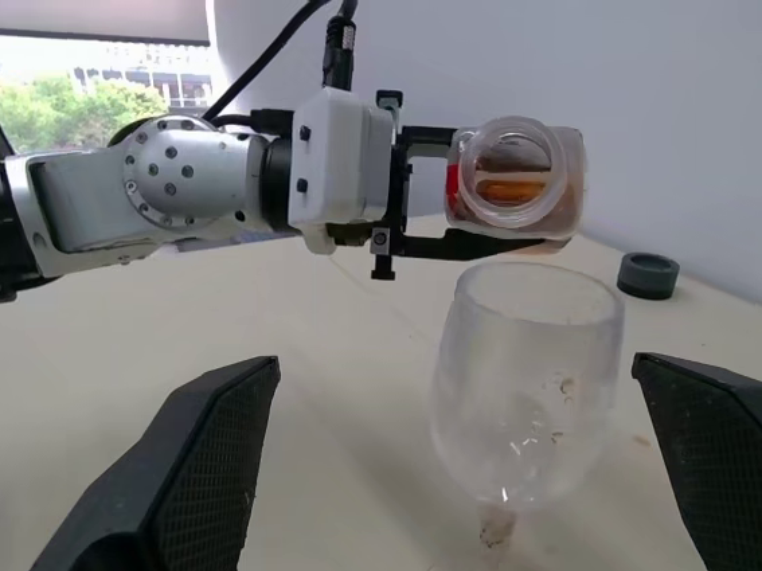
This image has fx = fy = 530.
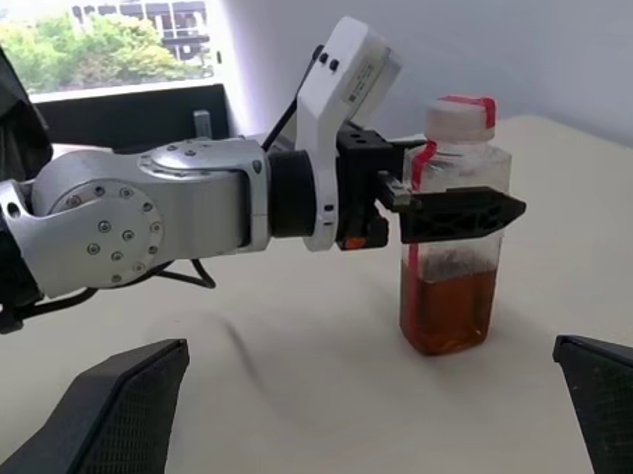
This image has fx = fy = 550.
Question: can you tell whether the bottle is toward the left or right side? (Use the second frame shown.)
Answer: right

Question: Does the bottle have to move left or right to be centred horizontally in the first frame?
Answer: left

